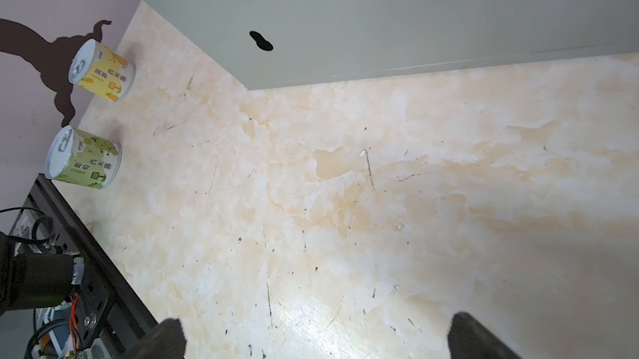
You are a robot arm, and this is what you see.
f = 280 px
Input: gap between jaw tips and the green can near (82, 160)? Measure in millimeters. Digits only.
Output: 439
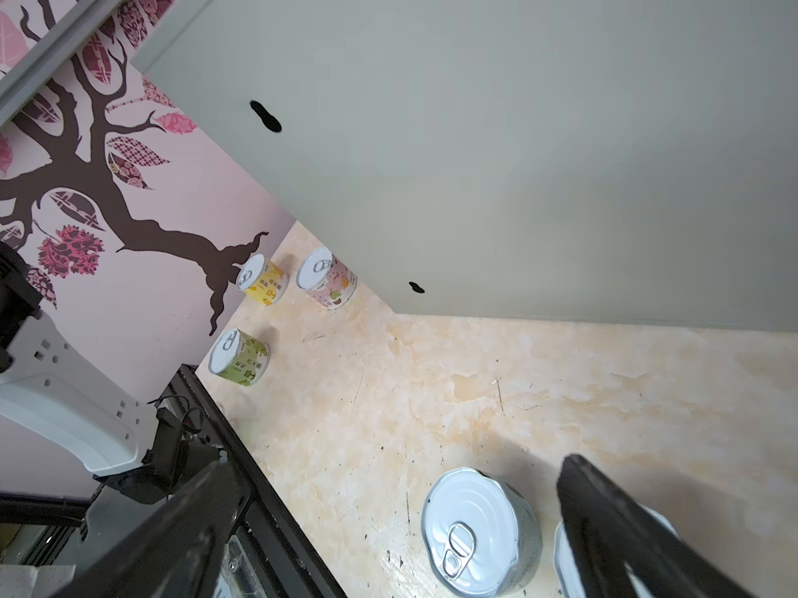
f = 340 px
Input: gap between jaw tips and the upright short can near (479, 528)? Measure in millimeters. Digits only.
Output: 192
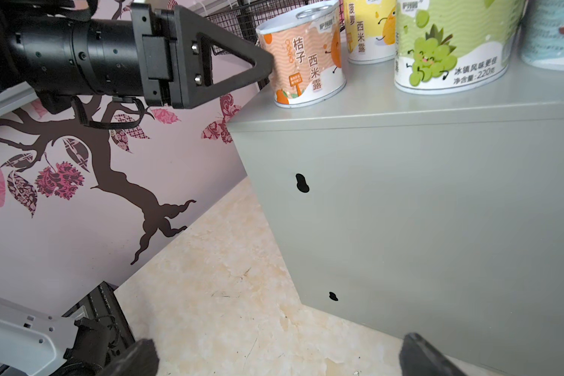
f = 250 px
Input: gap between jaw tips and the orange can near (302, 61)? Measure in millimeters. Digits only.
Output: 199
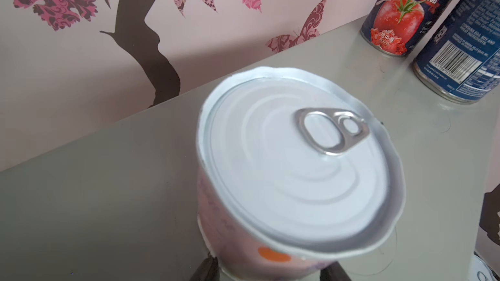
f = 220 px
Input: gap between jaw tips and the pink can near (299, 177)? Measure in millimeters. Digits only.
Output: 46
